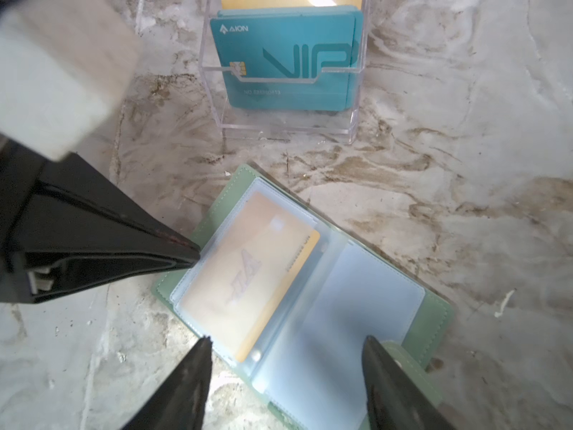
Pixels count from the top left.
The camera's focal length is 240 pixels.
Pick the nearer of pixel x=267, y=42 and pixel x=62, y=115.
pixel x=62, y=115

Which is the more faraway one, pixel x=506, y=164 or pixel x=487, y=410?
pixel x=506, y=164

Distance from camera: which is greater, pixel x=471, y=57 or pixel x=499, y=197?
pixel x=471, y=57

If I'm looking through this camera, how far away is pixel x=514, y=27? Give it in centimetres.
roughly 17.7cm

